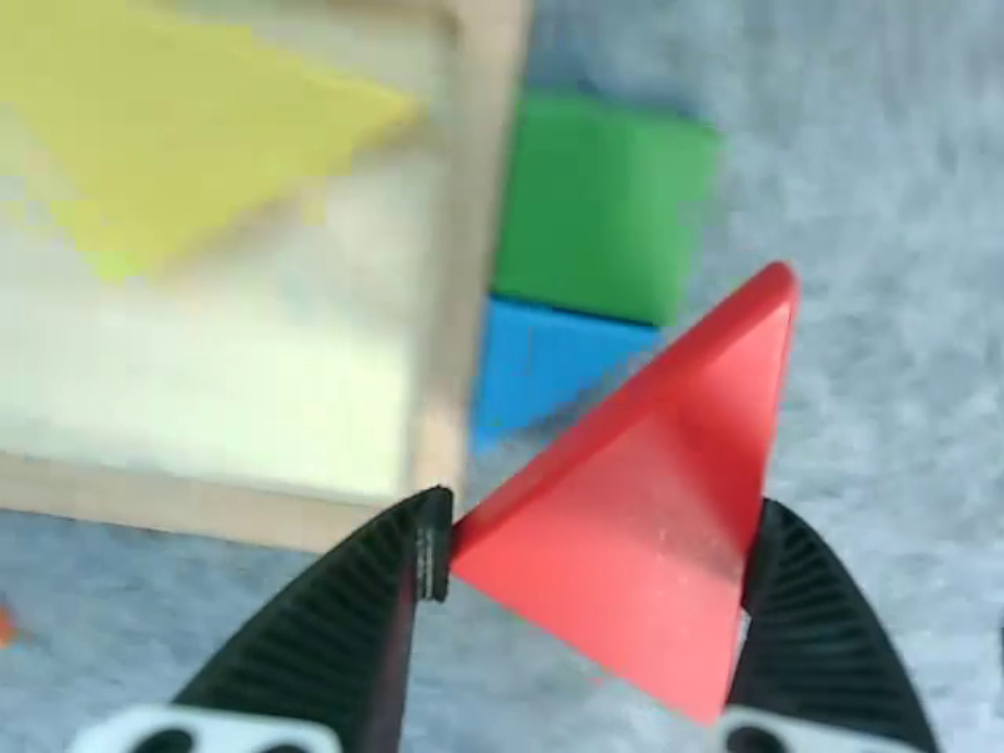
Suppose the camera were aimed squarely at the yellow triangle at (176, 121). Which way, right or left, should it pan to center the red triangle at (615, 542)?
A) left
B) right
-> B)
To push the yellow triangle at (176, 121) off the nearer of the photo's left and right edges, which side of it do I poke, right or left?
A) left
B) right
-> B)
